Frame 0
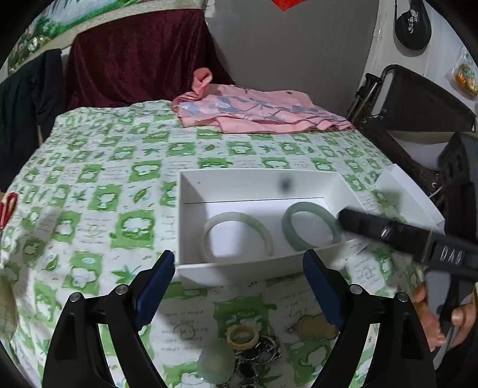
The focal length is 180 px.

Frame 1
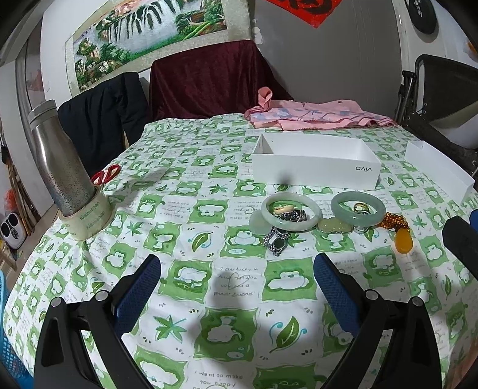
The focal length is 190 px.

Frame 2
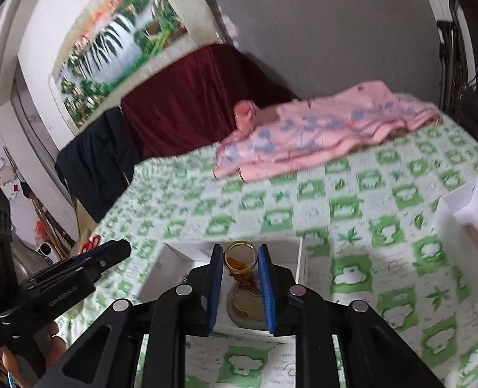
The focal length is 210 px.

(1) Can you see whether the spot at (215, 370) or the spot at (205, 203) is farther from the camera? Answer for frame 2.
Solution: the spot at (205, 203)
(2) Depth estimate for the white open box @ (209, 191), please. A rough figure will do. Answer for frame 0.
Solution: 19 cm
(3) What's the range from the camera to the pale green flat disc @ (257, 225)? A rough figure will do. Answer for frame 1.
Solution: 20 cm
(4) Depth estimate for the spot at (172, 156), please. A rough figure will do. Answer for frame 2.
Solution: 67 cm
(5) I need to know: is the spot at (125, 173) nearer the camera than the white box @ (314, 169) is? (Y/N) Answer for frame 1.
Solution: N
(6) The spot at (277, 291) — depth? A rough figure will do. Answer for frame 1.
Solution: 14 cm
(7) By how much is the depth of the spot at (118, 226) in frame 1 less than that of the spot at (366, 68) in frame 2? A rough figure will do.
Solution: 27 cm
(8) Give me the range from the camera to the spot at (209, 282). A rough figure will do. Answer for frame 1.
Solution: 15 cm
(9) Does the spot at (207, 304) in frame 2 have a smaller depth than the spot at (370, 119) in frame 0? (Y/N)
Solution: Y
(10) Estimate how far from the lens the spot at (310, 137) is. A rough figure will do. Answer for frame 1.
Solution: 29 cm
